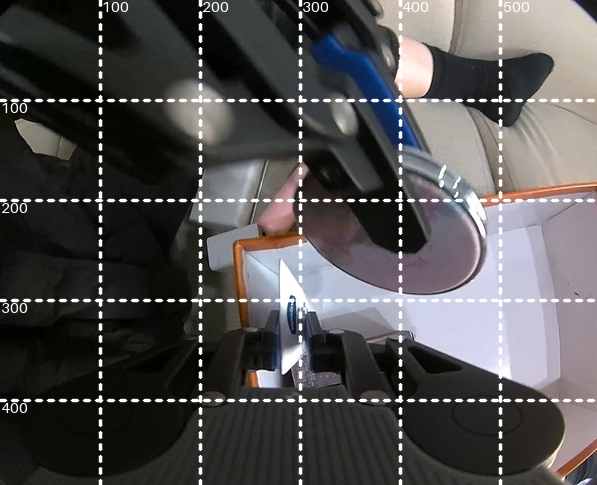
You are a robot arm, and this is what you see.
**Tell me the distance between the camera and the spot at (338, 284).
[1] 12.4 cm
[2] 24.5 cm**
[2] 24.5 cm

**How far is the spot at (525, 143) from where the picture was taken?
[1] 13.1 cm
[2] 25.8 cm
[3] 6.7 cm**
[2] 25.8 cm

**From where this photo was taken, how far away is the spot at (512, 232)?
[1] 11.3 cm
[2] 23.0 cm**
[2] 23.0 cm

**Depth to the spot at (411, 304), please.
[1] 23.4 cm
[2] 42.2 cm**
[1] 23.4 cm

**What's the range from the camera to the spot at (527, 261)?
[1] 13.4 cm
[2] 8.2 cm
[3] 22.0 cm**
[3] 22.0 cm

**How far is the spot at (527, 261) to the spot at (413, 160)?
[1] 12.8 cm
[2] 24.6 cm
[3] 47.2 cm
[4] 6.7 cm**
[2] 24.6 cm

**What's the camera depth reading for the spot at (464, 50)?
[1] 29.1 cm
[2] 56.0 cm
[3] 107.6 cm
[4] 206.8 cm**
[1] 29.1 cm

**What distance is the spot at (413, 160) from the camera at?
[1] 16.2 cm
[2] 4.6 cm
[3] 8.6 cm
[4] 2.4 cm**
[3] 8.6 cm

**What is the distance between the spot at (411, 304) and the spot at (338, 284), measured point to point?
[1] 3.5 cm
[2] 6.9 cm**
[2] 6.9 cm

